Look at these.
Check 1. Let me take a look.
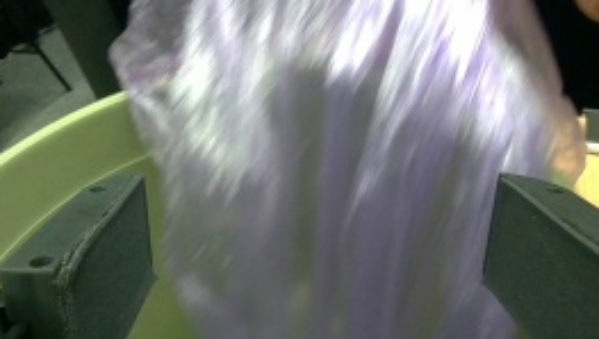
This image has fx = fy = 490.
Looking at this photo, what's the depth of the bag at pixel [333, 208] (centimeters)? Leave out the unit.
11.3
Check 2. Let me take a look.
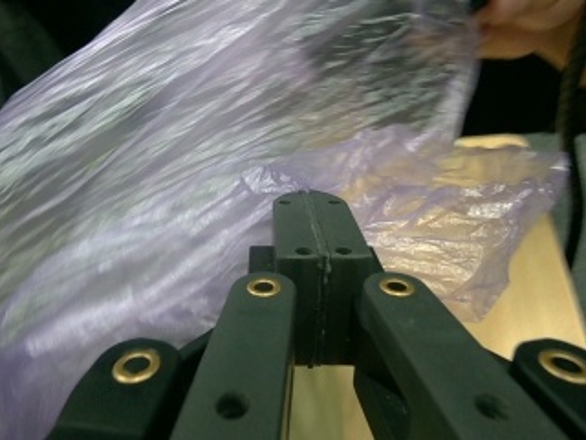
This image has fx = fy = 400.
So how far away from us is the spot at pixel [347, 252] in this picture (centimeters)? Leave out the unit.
8.6
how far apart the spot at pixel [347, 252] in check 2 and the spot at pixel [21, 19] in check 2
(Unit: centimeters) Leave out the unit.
148.9
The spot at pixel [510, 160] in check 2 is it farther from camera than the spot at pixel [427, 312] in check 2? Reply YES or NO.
YES
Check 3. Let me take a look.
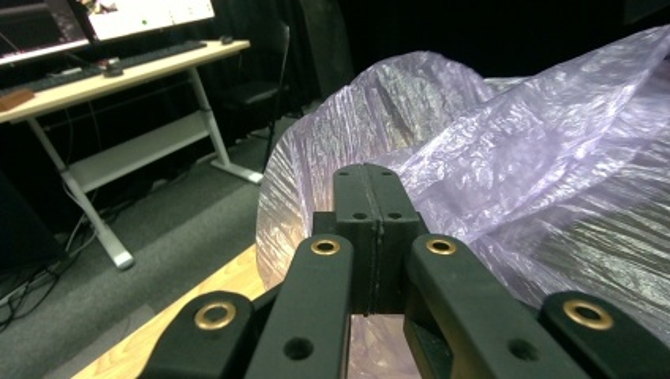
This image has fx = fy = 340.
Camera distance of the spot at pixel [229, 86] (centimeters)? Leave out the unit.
220.5
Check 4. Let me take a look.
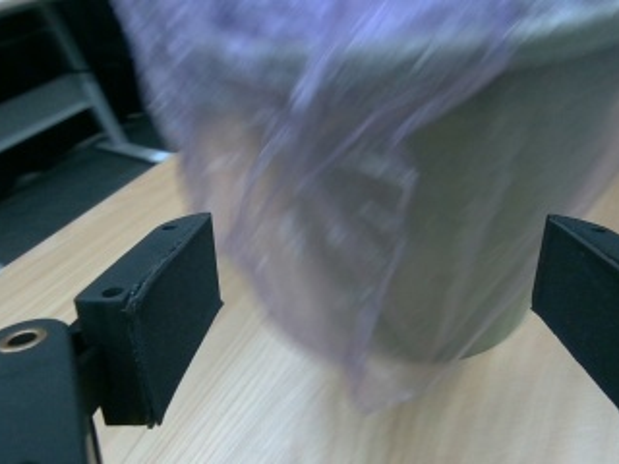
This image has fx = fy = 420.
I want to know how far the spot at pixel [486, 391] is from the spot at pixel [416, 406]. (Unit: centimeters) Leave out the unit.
4.1
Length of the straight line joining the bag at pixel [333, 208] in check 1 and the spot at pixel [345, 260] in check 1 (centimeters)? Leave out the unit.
1.3
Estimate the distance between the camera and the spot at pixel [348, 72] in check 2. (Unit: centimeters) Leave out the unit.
12.4
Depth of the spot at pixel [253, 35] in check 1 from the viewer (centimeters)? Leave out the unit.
13.7
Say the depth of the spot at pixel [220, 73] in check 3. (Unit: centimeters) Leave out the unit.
214.1
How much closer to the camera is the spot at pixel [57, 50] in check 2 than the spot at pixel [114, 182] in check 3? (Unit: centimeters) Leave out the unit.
61.1
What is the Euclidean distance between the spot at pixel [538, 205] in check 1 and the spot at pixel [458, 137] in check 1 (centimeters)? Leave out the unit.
2.6
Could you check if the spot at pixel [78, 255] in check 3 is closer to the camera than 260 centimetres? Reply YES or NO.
YES
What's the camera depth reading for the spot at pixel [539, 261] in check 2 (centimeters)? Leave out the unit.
35.3
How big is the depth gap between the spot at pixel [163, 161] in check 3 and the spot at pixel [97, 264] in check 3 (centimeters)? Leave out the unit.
52.2
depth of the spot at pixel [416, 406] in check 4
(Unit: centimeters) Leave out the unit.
23.6
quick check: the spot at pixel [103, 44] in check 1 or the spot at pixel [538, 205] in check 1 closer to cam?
spot at pixel [538, 205] in check 1
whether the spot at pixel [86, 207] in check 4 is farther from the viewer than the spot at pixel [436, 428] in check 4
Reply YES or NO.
YES
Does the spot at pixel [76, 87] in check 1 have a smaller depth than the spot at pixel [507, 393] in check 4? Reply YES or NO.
NO
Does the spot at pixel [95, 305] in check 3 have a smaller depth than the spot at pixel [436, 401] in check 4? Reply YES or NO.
NO
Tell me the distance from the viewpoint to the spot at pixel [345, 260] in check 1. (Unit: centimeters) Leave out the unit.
11.4
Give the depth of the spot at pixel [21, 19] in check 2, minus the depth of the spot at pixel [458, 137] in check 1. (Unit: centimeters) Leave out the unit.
104.2
